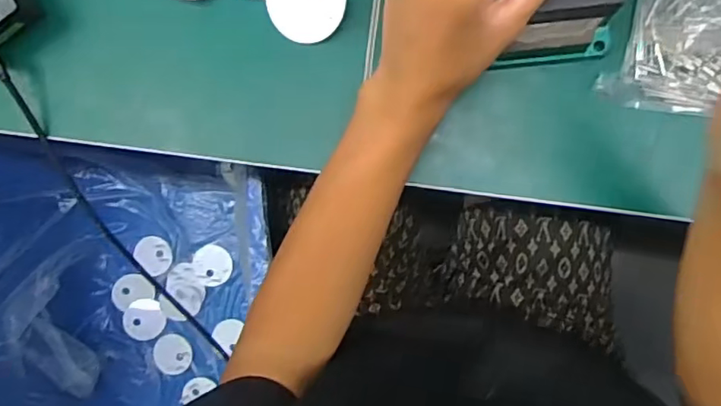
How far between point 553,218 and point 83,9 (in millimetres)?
439

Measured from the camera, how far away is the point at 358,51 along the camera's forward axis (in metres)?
0.419

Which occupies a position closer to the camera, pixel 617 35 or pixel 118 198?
pixel 617 35

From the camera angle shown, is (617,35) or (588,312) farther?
(588,312)

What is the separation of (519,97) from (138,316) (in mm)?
693

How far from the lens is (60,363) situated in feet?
2.501

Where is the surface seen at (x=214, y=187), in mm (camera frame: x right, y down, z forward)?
(-223, -24, 871)

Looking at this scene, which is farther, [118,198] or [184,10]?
[118,198]

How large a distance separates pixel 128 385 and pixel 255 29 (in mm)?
662

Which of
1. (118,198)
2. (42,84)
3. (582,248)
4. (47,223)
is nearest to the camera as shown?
(42,84)

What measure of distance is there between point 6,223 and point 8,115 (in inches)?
11.53

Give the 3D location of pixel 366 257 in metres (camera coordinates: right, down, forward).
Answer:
(0.004, 0.039, 0.405)

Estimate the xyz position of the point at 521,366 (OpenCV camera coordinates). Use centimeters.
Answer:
(12.2, 12.3, 43.0)

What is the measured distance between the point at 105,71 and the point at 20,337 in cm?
43.1

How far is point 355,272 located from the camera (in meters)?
0.402

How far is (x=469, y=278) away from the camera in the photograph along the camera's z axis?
0.599 metres

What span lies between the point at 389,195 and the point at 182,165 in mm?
558

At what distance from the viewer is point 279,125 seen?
42.7 cm

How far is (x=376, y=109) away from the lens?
0.366 m

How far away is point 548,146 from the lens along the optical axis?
1.359ft

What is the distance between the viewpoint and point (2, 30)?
0.427 m

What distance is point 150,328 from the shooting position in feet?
2.881

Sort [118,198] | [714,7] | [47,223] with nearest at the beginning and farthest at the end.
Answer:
[714,7], [47,223], [118,198]
